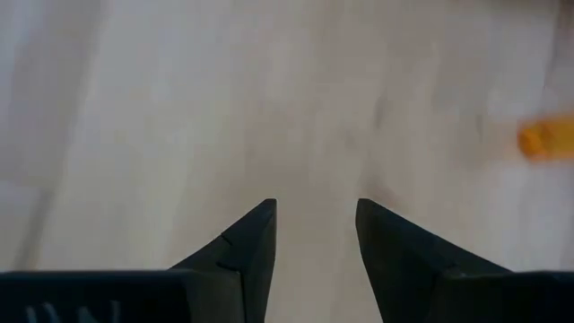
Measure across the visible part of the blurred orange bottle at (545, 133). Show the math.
Actual span ≈ 3.5 cm
Edge pixels: (545, 116), (547, 159)
Span in the image = sqrt((547 - 545)^2 + (159 - 116)^2) = 43 px
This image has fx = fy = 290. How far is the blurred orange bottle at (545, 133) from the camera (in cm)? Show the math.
Depth = focal length * actual span / span in the image = 290 * 3.5 / 43 = 23.6 cm
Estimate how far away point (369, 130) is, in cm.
24.2
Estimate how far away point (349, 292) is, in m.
0.239
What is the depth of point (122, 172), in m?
0.231
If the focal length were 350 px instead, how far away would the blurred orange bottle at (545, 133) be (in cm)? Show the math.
Depth = focal length * actual span / span in the image = 350 * 3.5 / 43 = 28.5 cm
